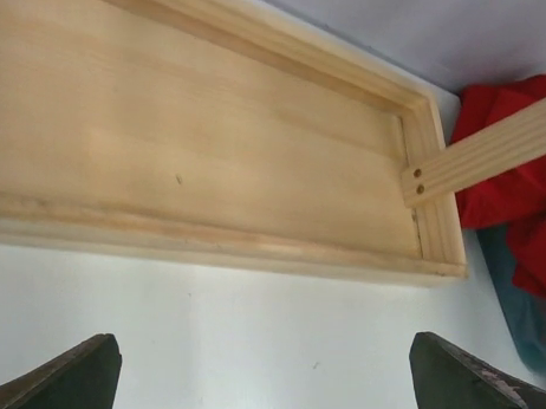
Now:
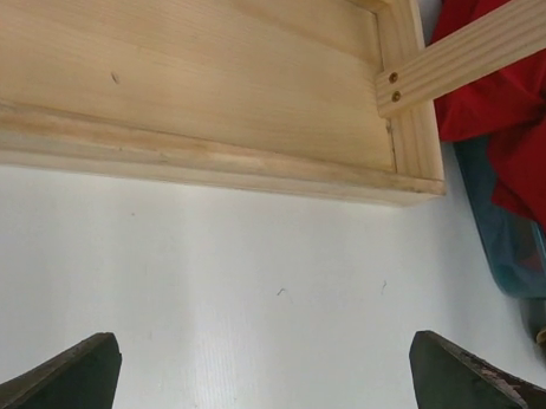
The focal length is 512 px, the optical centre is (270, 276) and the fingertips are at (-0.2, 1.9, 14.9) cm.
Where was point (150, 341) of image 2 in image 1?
[198, 405]
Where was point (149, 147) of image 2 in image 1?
[208, 239]
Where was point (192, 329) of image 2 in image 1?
[235, 396]
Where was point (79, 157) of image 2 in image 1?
[151, 248]
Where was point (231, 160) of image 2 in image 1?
[275, 249]
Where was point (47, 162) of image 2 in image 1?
[127, 252]
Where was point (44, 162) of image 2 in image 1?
[124, 252]
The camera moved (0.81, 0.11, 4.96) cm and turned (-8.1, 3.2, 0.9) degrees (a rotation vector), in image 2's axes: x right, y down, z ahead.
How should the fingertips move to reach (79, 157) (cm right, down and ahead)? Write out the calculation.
Match in image 1: (151, 248)
Lens distortion: small
With the camera's turn undone = (151, 248) rotated by (8.1, -3.2, -0.9) degrees = (117, 176)
Parallax in x = 117 - 79 = 38 px
Pixels from centre = 117 - 270 = -153 px
Depth = (focal length × move right - pixels from centre × move ahead) / parallax = (512 × 0.81 - (-153) × 4.96) / 38 = (414.72 - (-758.88)) / 38 = 1173.6 / 38 = 30.9 cm
Right of the camera = (x - centre x) × depth / focal length = (79 - 270) × 30.9 / 512 = -11.5 cm
Down from the camera = (y - centre y) × depth / focal length = (157 - 276) × 30.9 / 512 = -7.2 cm
Offset = (right, down, depth) - fingertips = (-11.5, -7.2, 30.9) - (-0.2, 1.9, 14.9) = (-11.3, -9.1, 16.0) cm
Would closing now pinch that exact spot? no
